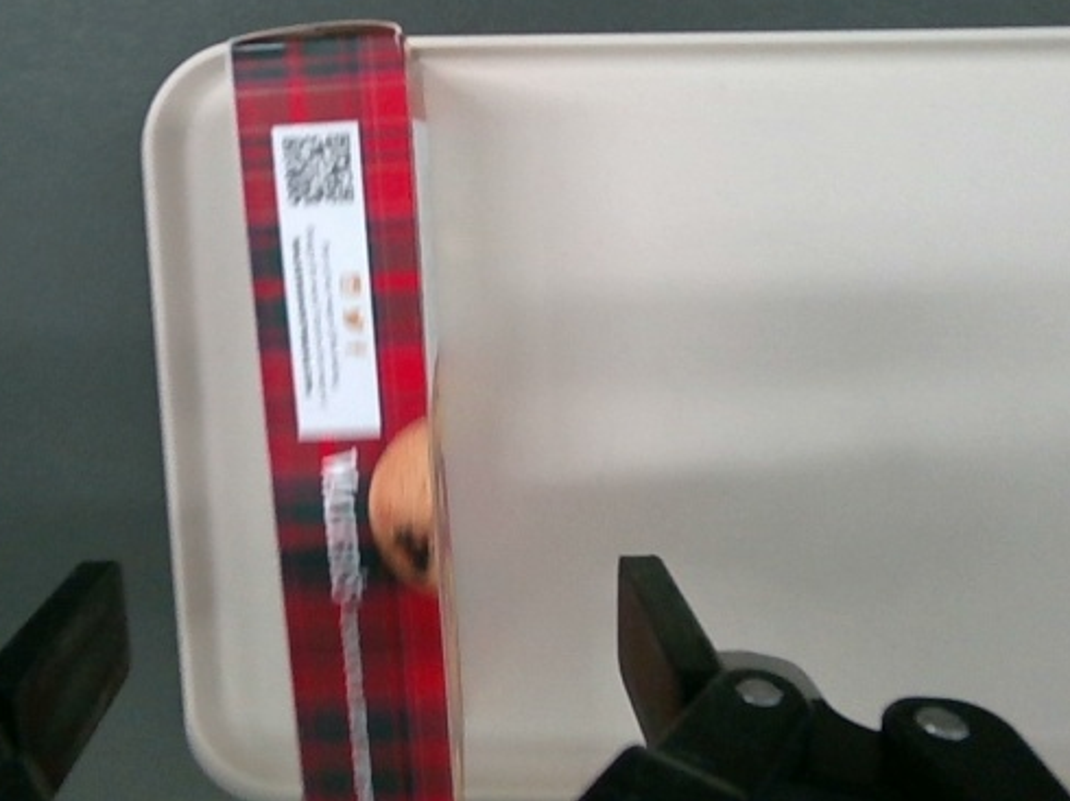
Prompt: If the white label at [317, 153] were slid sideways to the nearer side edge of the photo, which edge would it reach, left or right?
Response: left

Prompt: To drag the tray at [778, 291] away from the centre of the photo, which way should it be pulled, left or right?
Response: right

